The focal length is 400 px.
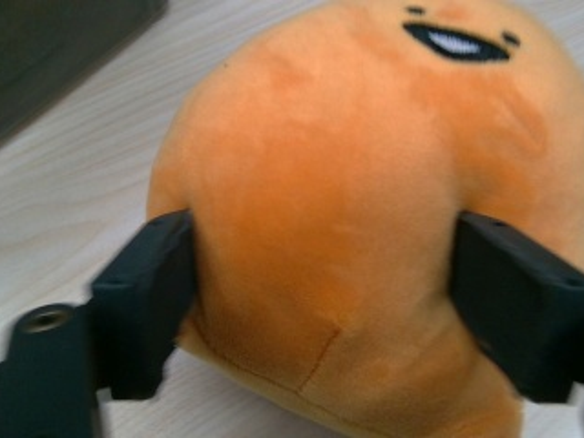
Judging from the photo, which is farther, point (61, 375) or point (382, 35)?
point (382, 35)

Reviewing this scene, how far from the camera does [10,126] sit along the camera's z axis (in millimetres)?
204

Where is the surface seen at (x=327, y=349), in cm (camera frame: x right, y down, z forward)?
(0.8, 2.9, 8.9)

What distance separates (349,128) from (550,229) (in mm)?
57

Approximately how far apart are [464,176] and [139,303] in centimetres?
7.2

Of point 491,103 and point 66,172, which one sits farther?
point 66,172

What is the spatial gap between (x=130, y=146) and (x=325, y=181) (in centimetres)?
15.1

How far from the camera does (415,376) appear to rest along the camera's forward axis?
90 mm

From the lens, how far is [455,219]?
3.56 inches

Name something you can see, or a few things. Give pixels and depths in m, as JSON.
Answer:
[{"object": "plush toy", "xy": [358, 210], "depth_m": 0.083}]

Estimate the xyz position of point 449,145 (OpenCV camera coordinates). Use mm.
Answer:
(34, -16, 87)

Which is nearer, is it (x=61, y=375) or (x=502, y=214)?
(x=61, y=375)

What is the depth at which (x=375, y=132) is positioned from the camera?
0.275 ft

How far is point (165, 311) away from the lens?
0.075 m

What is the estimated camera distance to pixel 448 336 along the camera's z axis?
92 mm

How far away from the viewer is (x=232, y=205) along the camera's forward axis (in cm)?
8.9

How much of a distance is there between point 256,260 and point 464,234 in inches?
1.82

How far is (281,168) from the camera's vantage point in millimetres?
86
